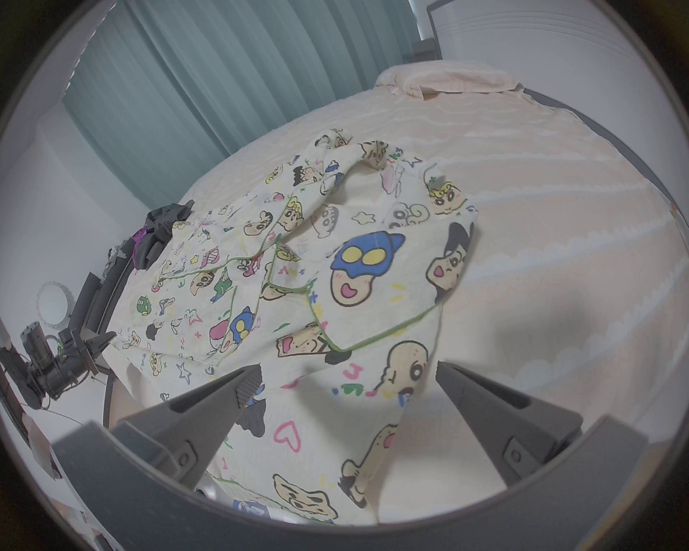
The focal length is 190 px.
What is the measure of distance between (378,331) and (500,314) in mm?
80

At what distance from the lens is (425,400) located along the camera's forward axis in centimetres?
8.8

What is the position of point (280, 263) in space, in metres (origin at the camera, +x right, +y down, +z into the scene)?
(-0.059, -0.012, 0.168)

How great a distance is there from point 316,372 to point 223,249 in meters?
0.244

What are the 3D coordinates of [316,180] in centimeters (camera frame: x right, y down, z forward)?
(-3.6, -12.3, 22.3)

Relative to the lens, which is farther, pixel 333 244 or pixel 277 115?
pixel 277 115

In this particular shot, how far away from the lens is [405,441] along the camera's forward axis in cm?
8.0

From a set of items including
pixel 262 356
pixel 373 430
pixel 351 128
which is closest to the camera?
pixel 373 430

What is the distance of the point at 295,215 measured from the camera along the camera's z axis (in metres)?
0.205

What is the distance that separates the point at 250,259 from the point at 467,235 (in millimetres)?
221

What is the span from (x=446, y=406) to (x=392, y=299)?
7.1 centimetres

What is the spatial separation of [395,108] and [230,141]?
1555 millimetres

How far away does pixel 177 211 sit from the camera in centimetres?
50.2

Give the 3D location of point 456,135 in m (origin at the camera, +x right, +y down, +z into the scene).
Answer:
(0.177, -0.221, 0.221)

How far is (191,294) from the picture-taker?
0.752 feet

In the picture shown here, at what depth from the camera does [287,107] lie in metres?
1.061

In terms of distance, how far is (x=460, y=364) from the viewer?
9.1cm

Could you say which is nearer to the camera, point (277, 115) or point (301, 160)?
point (301, 160)

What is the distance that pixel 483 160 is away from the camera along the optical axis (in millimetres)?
173

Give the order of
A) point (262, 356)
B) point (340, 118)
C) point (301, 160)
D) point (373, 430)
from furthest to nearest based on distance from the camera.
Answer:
point (340, 118), point (301, 160), point (262, 356), point (373, 430)

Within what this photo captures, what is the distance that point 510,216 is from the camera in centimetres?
12.6

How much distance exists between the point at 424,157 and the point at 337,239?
0.165m

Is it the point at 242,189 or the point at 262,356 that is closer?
the point at 262,356
